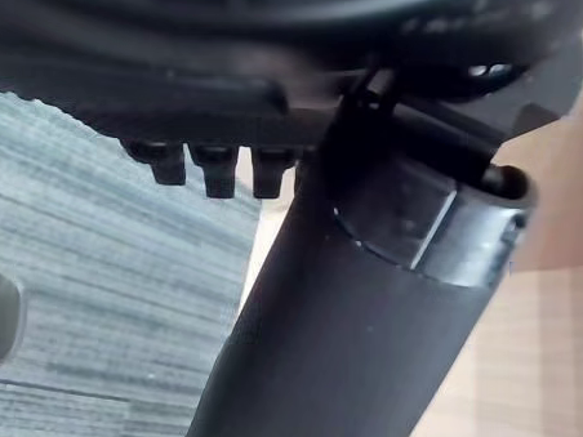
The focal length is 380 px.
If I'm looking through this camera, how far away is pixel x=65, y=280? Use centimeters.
44.3 cm
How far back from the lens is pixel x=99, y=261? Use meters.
0.472 m
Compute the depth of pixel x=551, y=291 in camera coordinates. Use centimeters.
59.7 cm
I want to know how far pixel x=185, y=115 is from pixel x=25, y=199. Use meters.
0.465 m
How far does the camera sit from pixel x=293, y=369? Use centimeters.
5.0 cm
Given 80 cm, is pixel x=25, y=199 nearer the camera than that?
Yes
